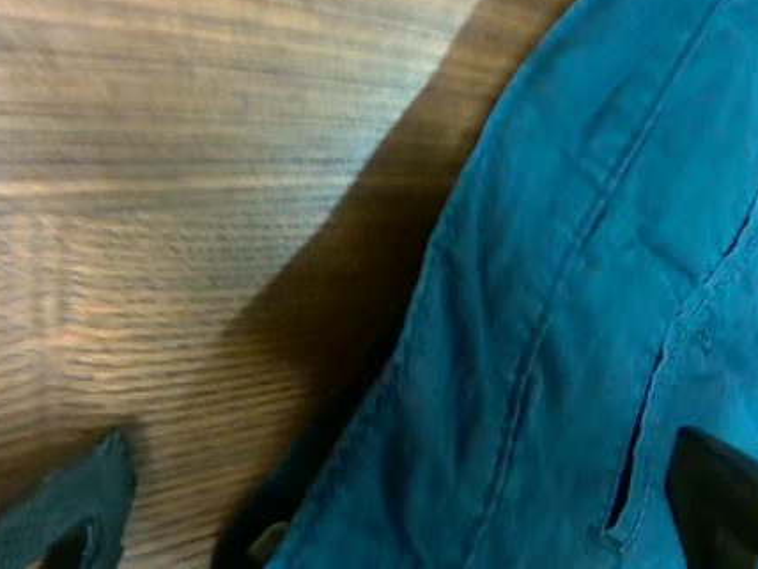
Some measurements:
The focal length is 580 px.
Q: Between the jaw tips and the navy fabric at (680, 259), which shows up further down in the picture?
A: the jaw tips
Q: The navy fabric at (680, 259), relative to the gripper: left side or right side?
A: right
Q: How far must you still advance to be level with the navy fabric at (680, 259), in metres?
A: 0.101 meters
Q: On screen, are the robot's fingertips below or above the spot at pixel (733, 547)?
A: above
